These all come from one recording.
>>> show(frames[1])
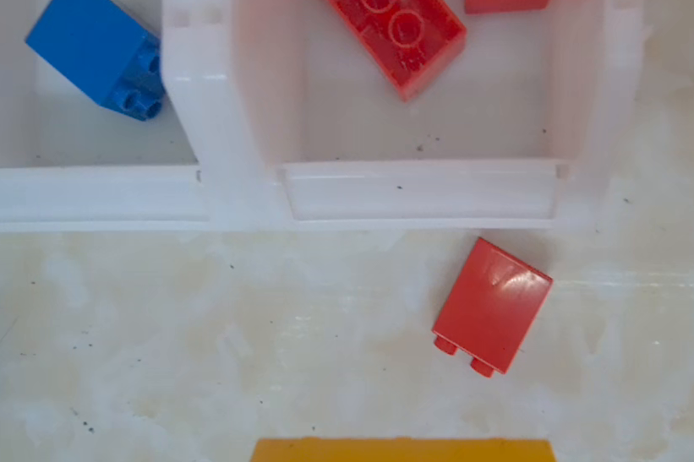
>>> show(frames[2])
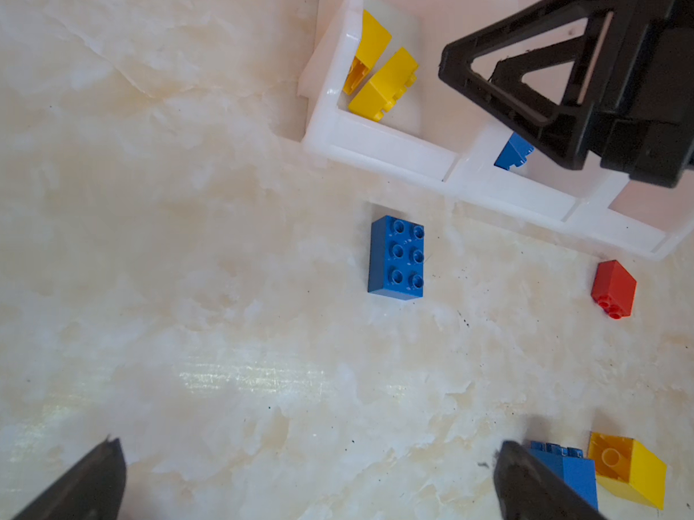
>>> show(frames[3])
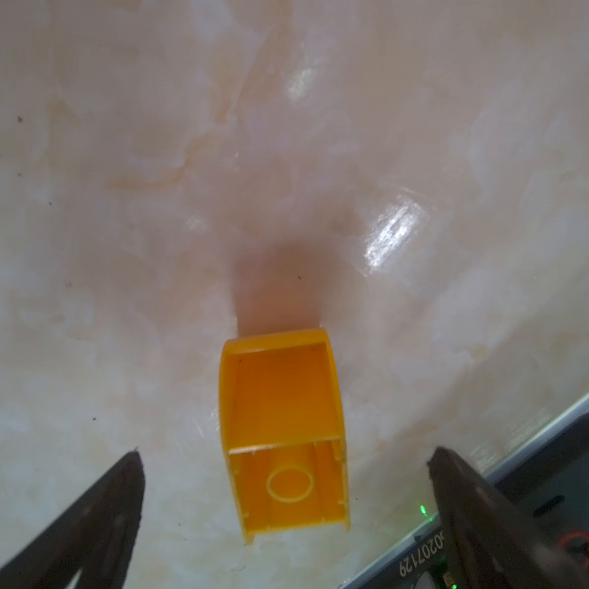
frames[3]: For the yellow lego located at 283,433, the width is 3.1 cm.
